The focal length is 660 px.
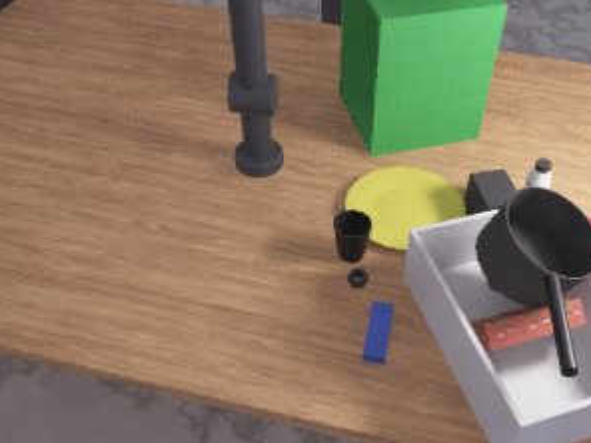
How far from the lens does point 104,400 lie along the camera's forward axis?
1.718 m

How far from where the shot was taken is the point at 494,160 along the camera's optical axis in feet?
4.612

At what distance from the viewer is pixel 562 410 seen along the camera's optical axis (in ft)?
2.784

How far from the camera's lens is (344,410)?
0.993 meters

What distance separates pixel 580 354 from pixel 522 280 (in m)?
0.200

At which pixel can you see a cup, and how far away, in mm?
(352,226), 1213 mm

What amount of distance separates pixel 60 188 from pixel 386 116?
671 millimetres

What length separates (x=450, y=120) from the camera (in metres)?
1.404

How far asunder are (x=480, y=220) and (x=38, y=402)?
48.46 inches

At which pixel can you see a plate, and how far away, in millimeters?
[404, 202], 1312 millimeters

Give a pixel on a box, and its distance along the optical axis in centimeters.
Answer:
(522,324), 98.2 centimeters

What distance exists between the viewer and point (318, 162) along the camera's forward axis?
141.2 cm

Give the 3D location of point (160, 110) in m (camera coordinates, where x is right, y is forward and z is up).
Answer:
(-0.304, 1.553, 0.252)

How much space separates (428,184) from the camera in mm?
1338

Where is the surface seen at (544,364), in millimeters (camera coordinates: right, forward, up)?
(403, 1035, -231)

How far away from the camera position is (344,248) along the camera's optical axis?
1177 mm
